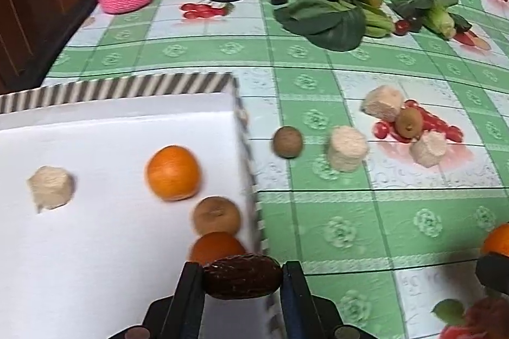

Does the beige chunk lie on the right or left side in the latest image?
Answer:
Left
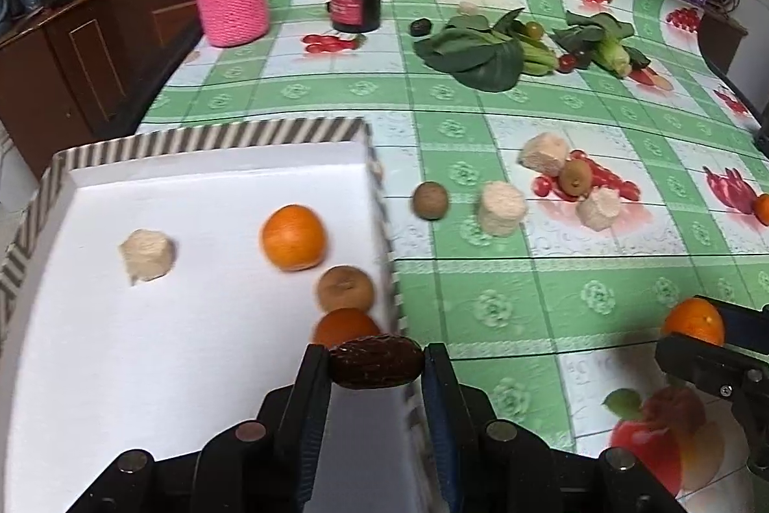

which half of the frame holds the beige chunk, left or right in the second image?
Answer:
Left
